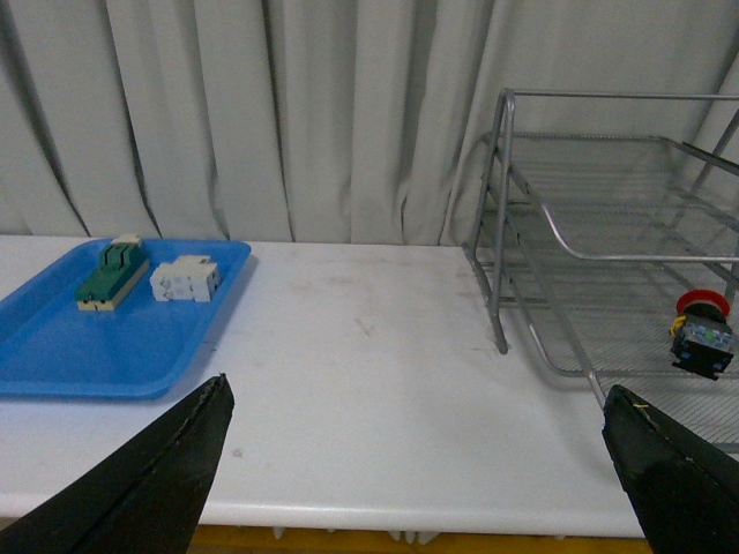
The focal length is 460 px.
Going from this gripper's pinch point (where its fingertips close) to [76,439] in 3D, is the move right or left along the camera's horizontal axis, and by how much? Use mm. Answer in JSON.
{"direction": "left", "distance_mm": 271}

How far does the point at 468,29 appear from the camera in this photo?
563 mm

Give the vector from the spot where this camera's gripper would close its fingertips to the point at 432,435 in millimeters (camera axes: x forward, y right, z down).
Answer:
(316, 49, 116)

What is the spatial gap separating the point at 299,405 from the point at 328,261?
0.304 m

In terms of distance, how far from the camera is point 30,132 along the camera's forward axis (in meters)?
0.651

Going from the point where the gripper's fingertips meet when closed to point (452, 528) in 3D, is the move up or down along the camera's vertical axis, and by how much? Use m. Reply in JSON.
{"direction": "down", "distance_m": 0.165}

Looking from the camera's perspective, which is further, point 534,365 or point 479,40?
point 479,40

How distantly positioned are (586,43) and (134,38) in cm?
57.4

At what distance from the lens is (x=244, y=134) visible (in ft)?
2.118

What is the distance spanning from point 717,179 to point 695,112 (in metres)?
0.095

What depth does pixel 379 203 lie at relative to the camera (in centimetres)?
70.4

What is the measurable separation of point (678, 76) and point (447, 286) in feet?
1.346

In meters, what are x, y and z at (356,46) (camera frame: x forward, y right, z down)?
(0.579, -0.016, -0.300)

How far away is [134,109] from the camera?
24.77 inches

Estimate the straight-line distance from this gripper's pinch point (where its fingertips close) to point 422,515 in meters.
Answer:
0.295

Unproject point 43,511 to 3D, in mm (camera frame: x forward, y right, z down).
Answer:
(63, -45, 31)

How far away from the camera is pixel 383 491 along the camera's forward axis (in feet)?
1.204

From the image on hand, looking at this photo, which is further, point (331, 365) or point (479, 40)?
point (479, 40)

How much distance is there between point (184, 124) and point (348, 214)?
26.8 centimetres

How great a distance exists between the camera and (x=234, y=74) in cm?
59.8

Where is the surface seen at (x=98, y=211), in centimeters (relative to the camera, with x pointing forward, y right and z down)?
(73.1, -43.2, -11.5)

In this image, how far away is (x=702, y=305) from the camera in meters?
0.386

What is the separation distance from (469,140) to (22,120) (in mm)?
624

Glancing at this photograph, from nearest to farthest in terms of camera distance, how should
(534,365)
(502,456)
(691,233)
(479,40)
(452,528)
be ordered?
(452,528)
(502,456)
(534,365)
(479,40)
(691,233)

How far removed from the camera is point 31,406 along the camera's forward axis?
0.442 meters

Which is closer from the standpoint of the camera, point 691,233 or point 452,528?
point 452,528

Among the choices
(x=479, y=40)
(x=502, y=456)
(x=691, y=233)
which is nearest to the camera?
(x=502, y=456)
